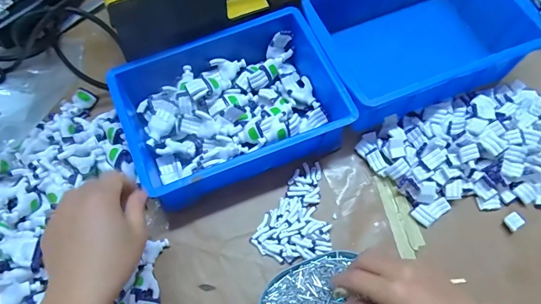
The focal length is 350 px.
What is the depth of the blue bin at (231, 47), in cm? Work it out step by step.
Endpoints: (129, 149), (336, 75)
Real size: about 26.4 cm
Size in the image = sqrt((336 - 129)^2 + (149 - 75)^2) = 220 px
Distance from the camera = focal length * real size / size in the image = 350 * 26.4 / 220 = 42.0 cm
